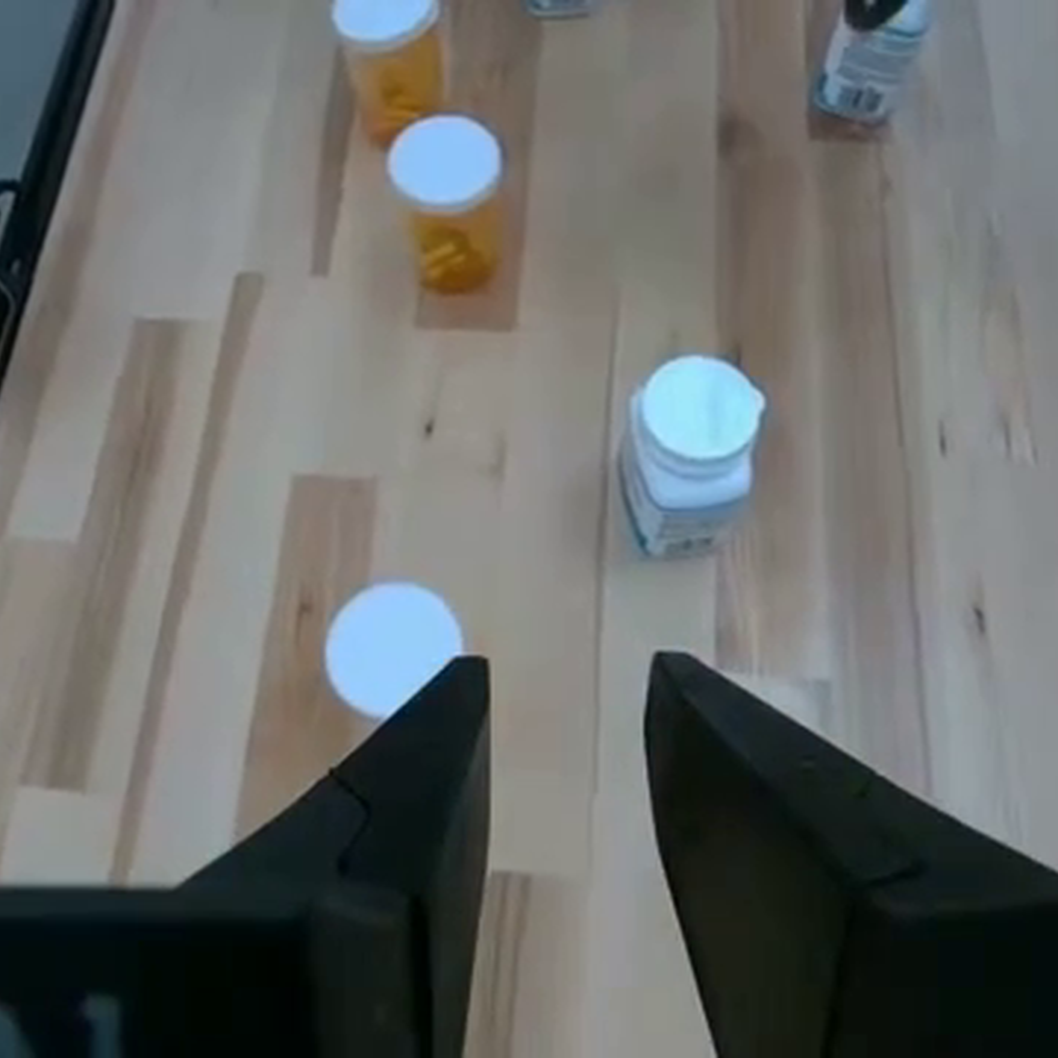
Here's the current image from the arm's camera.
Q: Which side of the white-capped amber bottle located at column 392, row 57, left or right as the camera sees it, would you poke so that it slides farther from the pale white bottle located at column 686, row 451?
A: right
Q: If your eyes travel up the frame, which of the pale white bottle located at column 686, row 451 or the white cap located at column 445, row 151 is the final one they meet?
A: the white cap
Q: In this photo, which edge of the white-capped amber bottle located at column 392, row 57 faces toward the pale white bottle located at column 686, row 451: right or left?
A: right
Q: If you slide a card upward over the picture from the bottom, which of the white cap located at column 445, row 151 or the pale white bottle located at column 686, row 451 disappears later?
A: the white cap
